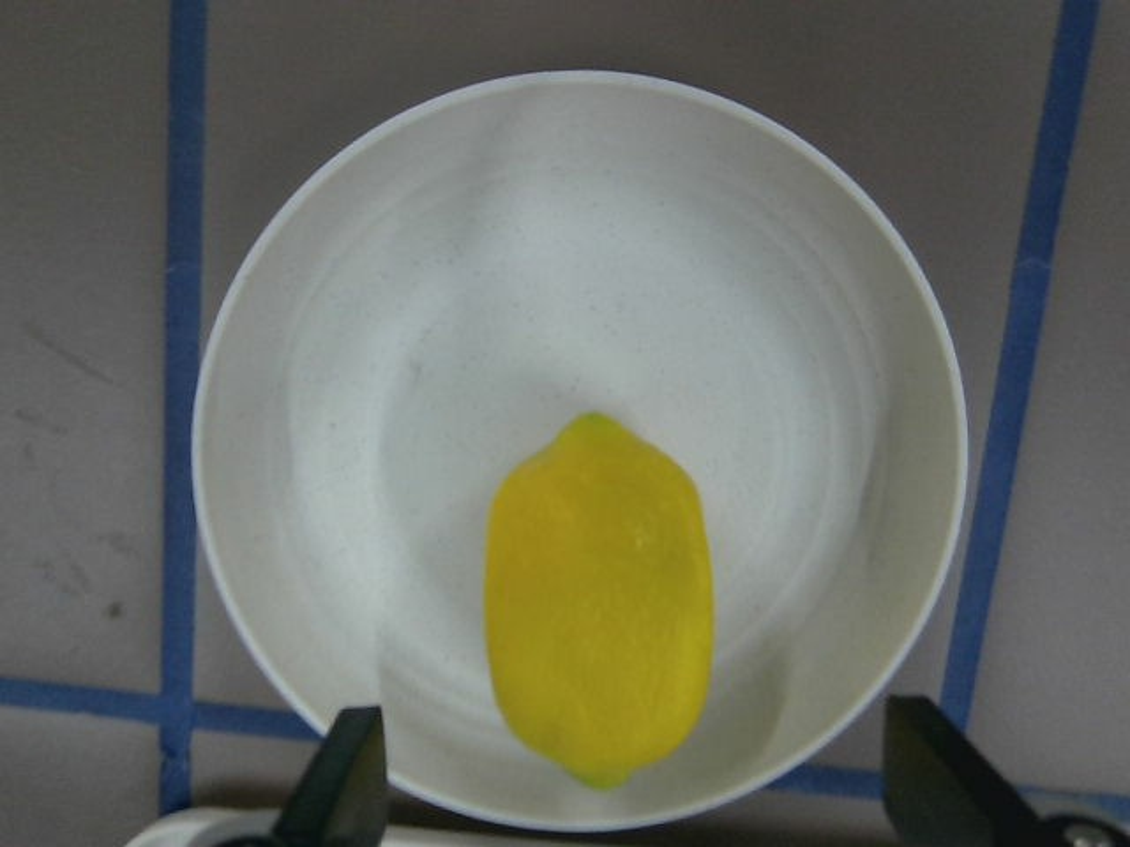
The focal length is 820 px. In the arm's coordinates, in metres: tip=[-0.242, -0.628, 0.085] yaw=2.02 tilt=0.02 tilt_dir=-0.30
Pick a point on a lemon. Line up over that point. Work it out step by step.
Lemon: pixel (597, 600)
Where the gripper would land: (623, 673)
Error right in the picture ≈ -0.005 m
Error up in the picture ≈ 0.017 m
Picture right, in the arm's axes = (cos(yaw), sin(yaw)) = (cos(2.02), sin(2.02)) = (-0.434, 0.901)
Picture up, in the arm's axes = (-sin(yaw), cos(yaw)) = (-0.901, -0.434)
Move = error right × picture right + error up × picture up = -0.005 × (-0.434, 0.901) + 0.017 × (-0.901, -0.434) = (-0.013, -0.012) m
New position = tip + move = (-0.242, -0.628) + (-0.013, -0.012) = (-0.255, -0.640) m
Length of the move = √((-0.013)² + (-0.012)²) = 0.018 m
Lined up already (within 0.02 m)? 0.018 < 0.02, so yes
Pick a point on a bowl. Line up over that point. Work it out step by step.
Bowl: pixel (542, 247)
Where the gripper would land: (623, 673)
Error right in the picture ≈ -0.017 m
Error up in the picture ≈ 0.097 m
Picture right, in the arm's axes = (cos(yaw), sin(yaw)) = (cos(2.02), sin(2.02)) = (-0.434, 0.901)
Picture up, in the arm's axes = (-sin(yaw), cos(yaw)) = (-0.901, -0.434)
Move = error right × picture right + error up × picture up = -0.017 × (-0.434, 0.901) + 0.097 × (-0.901, -0.434) = (-0.080, -0.057) m
New position = tip + move = (-0.242, -0.628) + (-0.080, -0.057) = (-0.322, -0.685) m
Length of the move = √((-0.080)² + (-0.057)²) = 0.098 m
Lined up already (within 0.02 m)? 0.098 ≥ 0.02, so no
